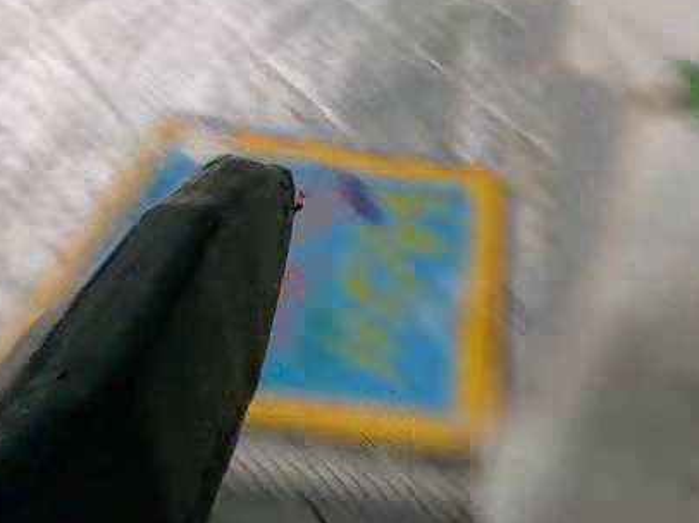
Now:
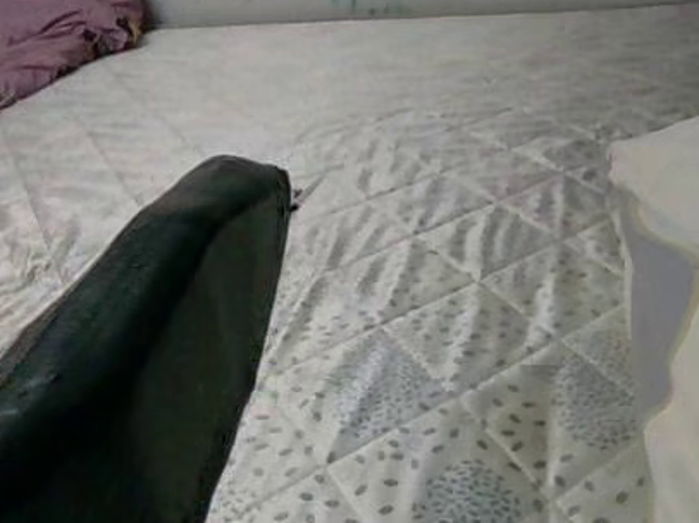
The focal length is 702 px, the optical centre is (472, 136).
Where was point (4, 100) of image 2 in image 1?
out of view
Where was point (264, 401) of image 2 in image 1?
[184, 0]
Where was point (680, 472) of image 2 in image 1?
out of view
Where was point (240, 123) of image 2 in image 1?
out of view
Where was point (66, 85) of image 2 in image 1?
out of view
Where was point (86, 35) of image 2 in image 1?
out of view
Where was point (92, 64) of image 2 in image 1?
out of view
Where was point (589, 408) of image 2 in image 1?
[497, 35]
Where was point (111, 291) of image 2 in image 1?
on the gripper
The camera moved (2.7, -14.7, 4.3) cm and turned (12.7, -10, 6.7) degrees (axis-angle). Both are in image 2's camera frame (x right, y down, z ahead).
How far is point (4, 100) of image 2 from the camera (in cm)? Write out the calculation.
Match in image 1: out of view, so can't triangulate
Depth ≈ 112.3 cm
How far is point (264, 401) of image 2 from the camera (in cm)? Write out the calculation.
Match in image 1: (184, 0)
Lens distortion: small
Corrected for the turn = (184, 0) rotated by (-12.7, 10, -6.7) degrees = (318, 186)
Disparity in y = 186 - 401 = -215 px
Pixels from centre = 186 - 136 = 50 px
Depth = (focal length * move down - pixels from centre * move ahead) / disparity = (702 * (-14.7) - 50 * 4.3) / (-215) = (-10319.4 - 215) / (-215) = -10534.4 / (-215) = 49.0 cm
